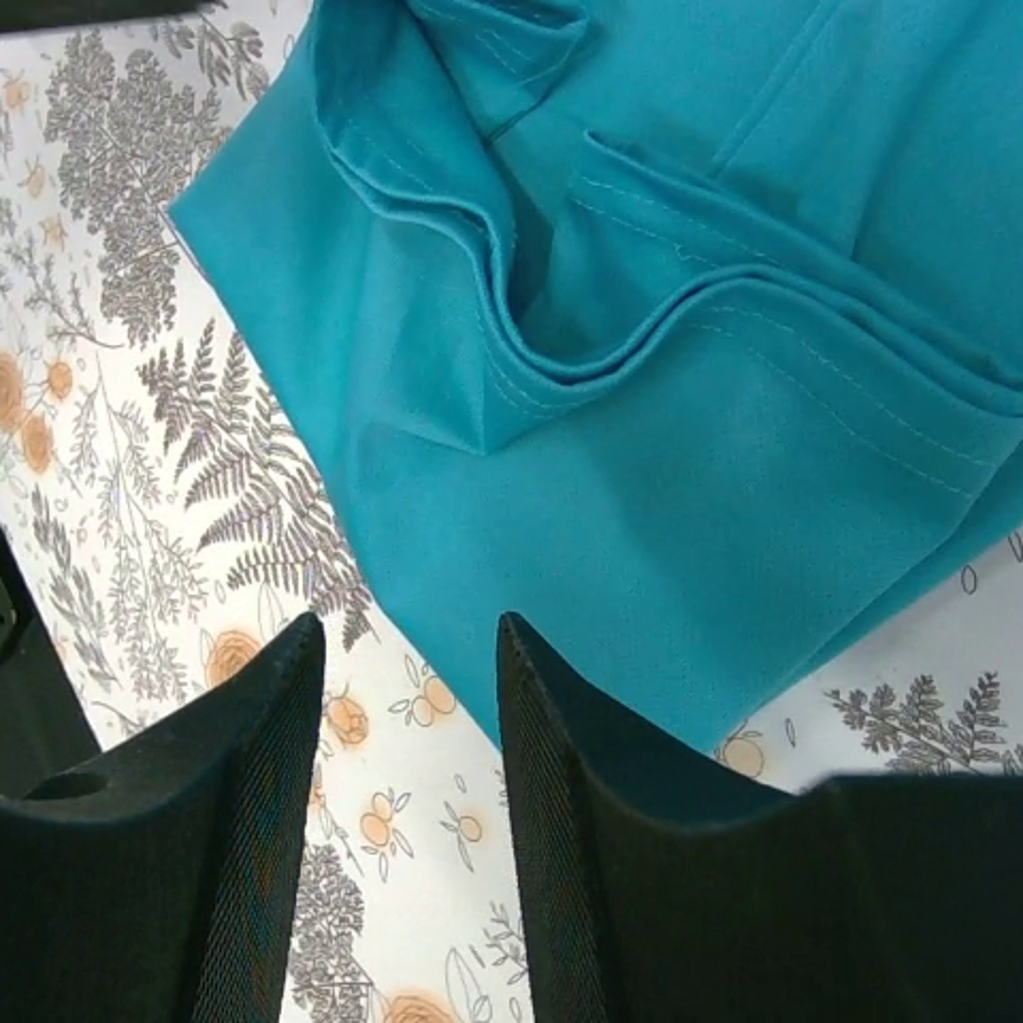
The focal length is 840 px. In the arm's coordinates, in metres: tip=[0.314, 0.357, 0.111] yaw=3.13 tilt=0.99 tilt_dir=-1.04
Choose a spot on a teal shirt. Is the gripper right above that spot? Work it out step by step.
Teal shirt: at (668, 320)
Spot straight below the gripper: (583, 585)
Offset right in the picture ≈ 0.026 m
Offset up in the picture ≈ 0.058 m
Picture right, in the arm's axes = (cos(yaw), sin(yaw)) = (cos(3.13), sin(3.13)) = (-1.000, 0.012)
Picture up, in the arm's axes = (-sin(yaw), cos(yaw)) = (-0.012, -1.000)
Move = offset right × picture right + offset up × picture up = 0.026 × (-1.000, 0.012) + 0.058 × (-0.012, -1.000) = (-0.027, -0.058) m
New position = tip + move = (0.314, 0.357) + (-0.027, -0.058) = (0.287, 0.299) m
Distance to move = √((-0.027)² + (-0.058)²) = 0.064 m
Lined up (within 0.02 m)? 0.064 ≥ 0.02, so no
